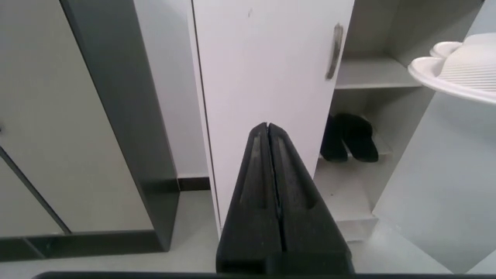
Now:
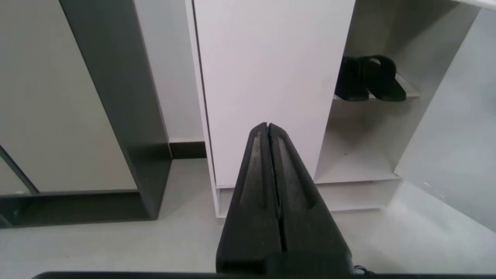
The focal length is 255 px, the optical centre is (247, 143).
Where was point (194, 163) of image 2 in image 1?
[200, 195]
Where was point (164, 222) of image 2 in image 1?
[175, 252]
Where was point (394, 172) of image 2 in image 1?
[372, 213]
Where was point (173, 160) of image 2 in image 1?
[181, 192]
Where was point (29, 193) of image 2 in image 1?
[63, 233]
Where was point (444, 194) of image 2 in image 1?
[411, 236]
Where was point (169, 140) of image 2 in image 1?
[177, 176]
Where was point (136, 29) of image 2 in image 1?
[152, 93]
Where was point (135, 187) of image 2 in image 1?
[152, 227]
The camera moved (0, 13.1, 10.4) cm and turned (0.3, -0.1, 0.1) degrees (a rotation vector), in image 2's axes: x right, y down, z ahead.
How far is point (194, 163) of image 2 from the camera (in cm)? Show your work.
Match in image 1: (200, 195)
Lens distortion: small
Corrected for the turn = (200, 195) rotated by (-0.3, 0.1, -0.1) degrees = (201, 196)
Disparity in y = 196 - 163 = 33 px
Pixels from centre = 196 - 143 = 53 px
Depth = (focal length · move down - pixels from centre · move ahead) / disparity = (255 · 13.1 - 53 · 10.4) / 33 = (3340.5 - 551.2) / 33 = 2789.3 / 33 = 84.5 cm
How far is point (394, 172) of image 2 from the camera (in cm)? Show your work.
Match in image 1: (372, 213)
Lens distortion: small
Corrected for the turn = (372, 213) rotated by (-0.3, 0.1, -0.1) degrees = (373, 214)
Disparity in y = 214 - 172 = 42 px
Pixels from centre = 214 - 143 = 71 px
Depth = (focal length · move down - pixels from centre · move ahead) / disparity = (255 · 13.1 - 71 · 10.4) / 42 = (3340.5 - 738.4) / 42 = 2602.1 / 42 = 62.0 cm
